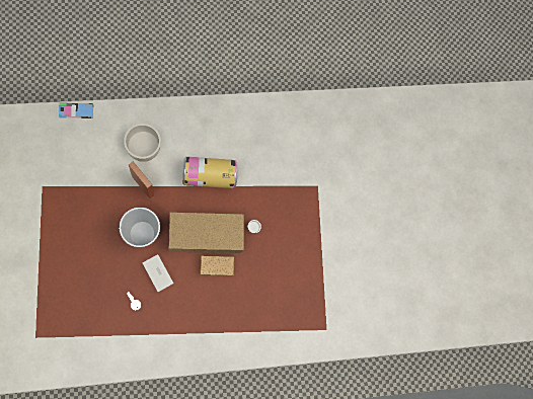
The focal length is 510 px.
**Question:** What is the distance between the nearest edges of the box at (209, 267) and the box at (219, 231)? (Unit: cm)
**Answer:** 1 centimeter

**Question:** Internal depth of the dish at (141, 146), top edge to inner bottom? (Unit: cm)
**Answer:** 3 centimeters

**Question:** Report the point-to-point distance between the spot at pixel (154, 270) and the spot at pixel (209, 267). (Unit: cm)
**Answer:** 12 centimeters

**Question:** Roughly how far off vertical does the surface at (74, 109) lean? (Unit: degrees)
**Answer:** 90 deg

